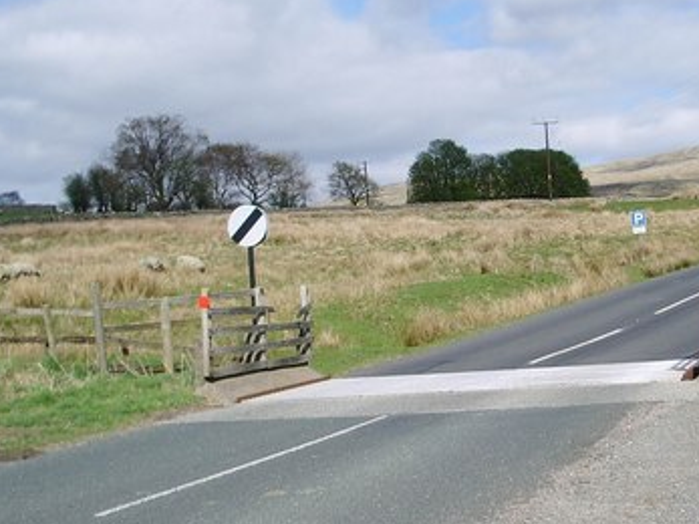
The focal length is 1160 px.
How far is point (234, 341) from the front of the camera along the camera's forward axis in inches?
972

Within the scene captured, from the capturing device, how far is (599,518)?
8.44 metres

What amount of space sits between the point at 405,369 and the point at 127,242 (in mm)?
40772

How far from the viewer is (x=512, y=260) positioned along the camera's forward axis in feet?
154

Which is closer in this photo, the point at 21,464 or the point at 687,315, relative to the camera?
the point at 21,464

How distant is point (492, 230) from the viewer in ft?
211

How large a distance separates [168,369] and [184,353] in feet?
3.53

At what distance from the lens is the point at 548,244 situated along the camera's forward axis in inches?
2213

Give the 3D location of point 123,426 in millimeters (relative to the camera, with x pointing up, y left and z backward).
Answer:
(-2180, 2977, -15792)

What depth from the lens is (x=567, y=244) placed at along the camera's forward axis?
56.4 m

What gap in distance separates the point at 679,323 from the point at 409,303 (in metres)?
9.86

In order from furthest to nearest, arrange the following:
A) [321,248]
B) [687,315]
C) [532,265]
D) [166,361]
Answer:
[321,248] → [532,265] → [687,315] → [166,361]

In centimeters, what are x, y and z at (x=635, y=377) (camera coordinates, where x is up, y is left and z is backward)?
(-171, -420, -1676)

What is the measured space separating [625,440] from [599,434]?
0.52m

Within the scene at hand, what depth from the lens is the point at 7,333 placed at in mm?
26784

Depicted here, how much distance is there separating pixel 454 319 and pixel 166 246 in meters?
30.1

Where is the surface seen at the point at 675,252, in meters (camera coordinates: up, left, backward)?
(0.40, -14.69, -51.17)

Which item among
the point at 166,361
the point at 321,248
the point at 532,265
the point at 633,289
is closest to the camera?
the point at 166,361

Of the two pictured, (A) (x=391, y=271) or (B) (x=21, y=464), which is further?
(A) (x=391, y=271)

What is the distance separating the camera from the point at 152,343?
21.1m

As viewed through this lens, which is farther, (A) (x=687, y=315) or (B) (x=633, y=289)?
(B) (x=633, y=289)

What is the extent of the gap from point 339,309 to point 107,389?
13631 mm

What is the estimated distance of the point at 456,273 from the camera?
139ft
